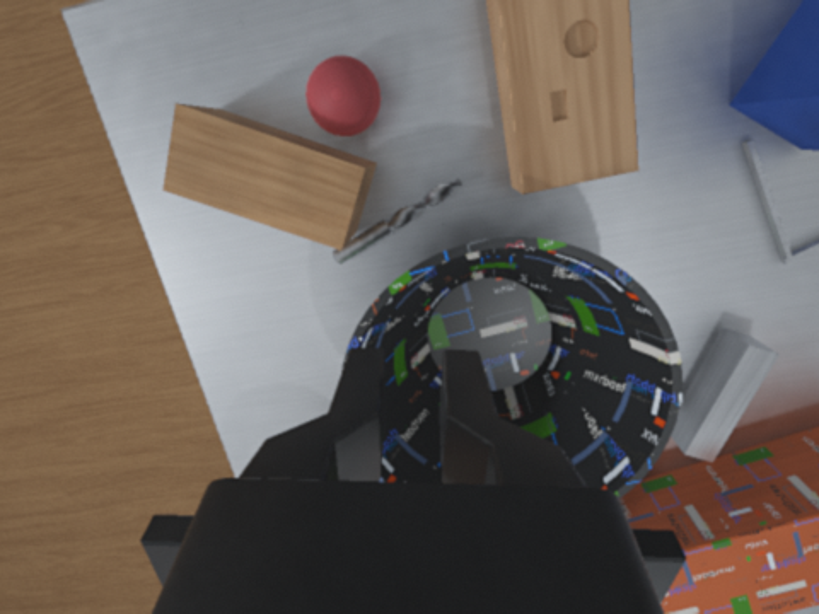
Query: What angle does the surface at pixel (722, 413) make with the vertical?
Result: Roughly 89 degrees.
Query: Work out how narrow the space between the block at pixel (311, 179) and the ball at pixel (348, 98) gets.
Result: Roughly 0.007 m.
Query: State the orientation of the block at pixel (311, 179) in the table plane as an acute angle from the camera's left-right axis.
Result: Roughly 18 degrees.
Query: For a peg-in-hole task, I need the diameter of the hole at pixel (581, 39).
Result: Roughly 0.013 m.
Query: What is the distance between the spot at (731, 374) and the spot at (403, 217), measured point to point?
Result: Roughly 0.179 m.
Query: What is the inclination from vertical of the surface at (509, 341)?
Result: Roughly 90 degrees.
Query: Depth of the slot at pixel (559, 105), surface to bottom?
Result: Roughly 0.003 m.
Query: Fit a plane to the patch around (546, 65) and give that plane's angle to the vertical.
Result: Roughly 90 degrees.
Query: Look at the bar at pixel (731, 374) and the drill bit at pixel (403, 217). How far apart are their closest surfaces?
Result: Roughly 0.156 m.
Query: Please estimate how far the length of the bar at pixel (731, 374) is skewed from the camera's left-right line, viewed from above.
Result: Roughly 74 degrees.
